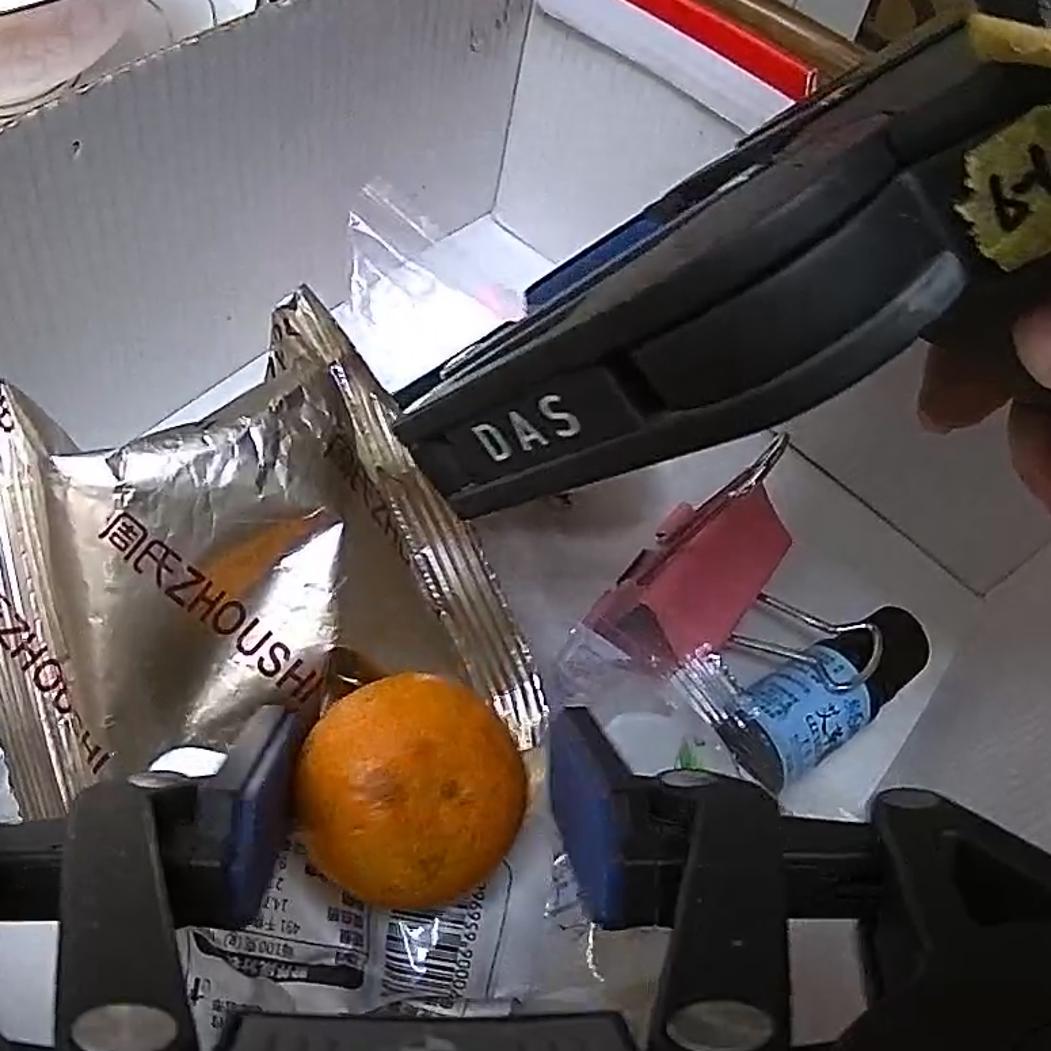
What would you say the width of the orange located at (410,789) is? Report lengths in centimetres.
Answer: 3.5 centimetres.
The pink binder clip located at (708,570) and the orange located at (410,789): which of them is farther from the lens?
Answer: The pink binder clip.
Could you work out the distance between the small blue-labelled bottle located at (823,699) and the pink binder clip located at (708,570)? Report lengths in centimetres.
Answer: 4.0 centimetres.
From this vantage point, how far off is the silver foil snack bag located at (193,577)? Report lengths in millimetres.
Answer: 160 millimetres.
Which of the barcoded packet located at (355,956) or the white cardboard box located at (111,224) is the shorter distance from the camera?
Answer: The barcoded packet.
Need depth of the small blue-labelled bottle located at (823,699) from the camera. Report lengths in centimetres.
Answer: 21.5 centimetres.
